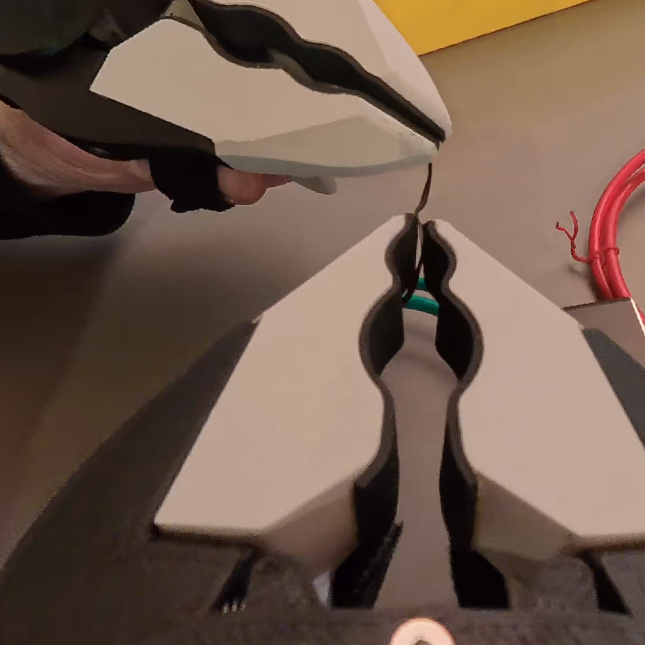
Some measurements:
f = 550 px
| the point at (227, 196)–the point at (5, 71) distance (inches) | 2.7 |
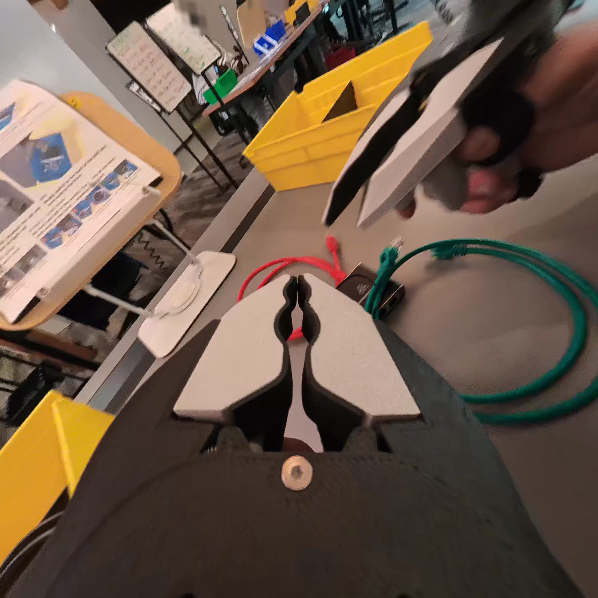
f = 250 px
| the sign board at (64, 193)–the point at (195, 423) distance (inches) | 18.9 |
